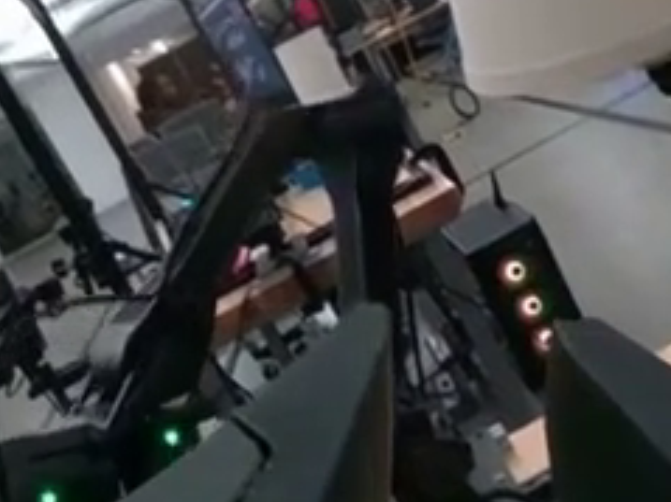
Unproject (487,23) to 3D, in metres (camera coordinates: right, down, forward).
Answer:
(0.088, -0.132, 0.517)

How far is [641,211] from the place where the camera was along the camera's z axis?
11.713 ft

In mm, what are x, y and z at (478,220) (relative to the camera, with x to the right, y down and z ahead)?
(456, -101, 2862)

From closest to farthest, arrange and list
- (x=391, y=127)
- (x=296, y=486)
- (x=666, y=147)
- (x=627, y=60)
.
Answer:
(x=296, y=486), (x=627, y=60), (x=391, y=127), (x=666, y=147)

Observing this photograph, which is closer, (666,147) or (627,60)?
(627,60)

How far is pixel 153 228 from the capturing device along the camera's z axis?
2.863 metres

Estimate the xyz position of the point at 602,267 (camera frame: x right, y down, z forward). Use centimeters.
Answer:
(97.1, 5.9, 326.6)

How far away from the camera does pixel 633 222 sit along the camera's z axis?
3486 mm

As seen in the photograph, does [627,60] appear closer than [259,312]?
Yes

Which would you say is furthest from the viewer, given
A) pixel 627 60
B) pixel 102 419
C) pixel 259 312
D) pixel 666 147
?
pixel 666 147

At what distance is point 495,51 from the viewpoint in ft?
1.711

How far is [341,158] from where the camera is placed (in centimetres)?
73.6

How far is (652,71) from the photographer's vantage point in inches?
22.43

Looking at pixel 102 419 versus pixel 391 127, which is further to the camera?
pixel 391 127

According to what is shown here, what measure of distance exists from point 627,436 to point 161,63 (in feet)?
17.768

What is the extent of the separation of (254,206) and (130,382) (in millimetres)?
146

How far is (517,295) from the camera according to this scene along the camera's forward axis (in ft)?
8.503

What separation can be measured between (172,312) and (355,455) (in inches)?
22.18

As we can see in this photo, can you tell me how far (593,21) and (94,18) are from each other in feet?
16.828

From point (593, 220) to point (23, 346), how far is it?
8.061ft

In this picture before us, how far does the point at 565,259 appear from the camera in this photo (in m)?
3.513

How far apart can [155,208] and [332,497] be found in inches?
113.31

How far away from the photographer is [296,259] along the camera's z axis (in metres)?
1.987
